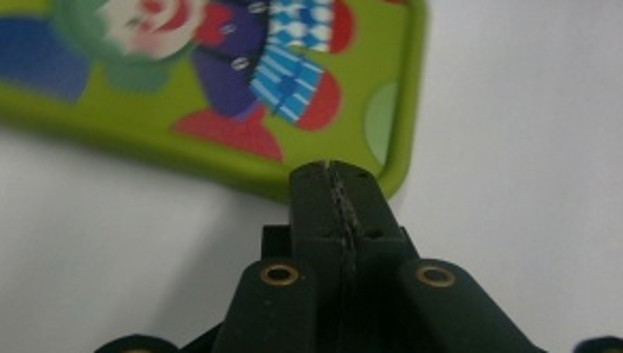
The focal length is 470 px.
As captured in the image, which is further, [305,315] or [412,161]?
[412,161]

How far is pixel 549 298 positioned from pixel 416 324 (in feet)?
0.268

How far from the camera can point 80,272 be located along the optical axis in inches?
3.97

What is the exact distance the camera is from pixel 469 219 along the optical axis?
13.0 centimetres

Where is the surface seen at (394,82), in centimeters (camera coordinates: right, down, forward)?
(2.4, -2.7, 13.5)

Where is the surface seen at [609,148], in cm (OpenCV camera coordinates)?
(9.4, -0.9, 15.1)

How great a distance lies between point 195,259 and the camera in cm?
10.8

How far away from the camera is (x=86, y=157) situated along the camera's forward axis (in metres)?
0.109

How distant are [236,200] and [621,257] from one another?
0.368 feet

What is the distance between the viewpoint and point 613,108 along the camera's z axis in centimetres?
15.7

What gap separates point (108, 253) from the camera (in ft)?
0.340

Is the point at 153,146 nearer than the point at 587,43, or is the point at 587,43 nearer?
the point at 153,146

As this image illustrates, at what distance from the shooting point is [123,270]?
10.3 centimetres

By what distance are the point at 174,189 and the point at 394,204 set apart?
0.188 feet

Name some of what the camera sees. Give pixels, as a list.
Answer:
- phone case (187, 33)

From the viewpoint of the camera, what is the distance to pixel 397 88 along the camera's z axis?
0.441ft

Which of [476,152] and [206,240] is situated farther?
[476,152]

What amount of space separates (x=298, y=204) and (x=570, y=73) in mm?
119
